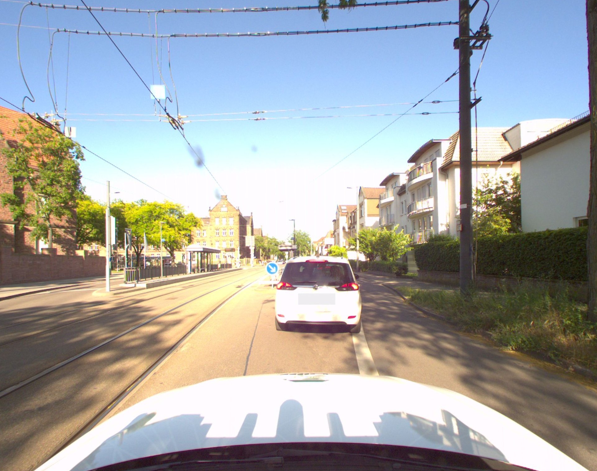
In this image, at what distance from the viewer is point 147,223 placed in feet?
179

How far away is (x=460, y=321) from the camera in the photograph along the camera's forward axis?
6757 mm

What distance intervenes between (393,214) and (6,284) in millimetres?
34920

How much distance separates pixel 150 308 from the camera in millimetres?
9909

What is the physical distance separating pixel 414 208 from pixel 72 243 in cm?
4073

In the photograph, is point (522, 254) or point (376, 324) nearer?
point (376, 324)

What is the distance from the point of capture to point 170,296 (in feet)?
43.8

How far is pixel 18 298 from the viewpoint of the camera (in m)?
13.8

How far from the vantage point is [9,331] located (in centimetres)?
708

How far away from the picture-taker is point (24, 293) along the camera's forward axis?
1529cm

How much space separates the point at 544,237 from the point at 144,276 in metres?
22.6

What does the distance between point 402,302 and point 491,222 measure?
991cm

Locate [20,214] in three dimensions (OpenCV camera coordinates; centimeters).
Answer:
(-2803, -201, 3091)

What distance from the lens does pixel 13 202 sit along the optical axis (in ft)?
100

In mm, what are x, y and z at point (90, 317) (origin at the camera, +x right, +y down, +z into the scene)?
(-6011, 2365, 8651)

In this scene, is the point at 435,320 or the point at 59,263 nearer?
the point at 435,320

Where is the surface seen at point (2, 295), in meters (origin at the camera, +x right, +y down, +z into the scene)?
(-13.91, 2.83, 14.13)

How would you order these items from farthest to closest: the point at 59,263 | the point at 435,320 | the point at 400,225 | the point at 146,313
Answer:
the point at 400,225
the point at 59,263
the point at 146,313
the point at 435,320

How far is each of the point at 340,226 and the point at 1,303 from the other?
59508mm

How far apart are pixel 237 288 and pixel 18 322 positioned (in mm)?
9775

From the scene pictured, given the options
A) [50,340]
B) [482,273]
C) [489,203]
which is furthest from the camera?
[489,203]

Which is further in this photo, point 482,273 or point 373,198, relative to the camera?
point 373,198

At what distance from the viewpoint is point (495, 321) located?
5660 millimetres
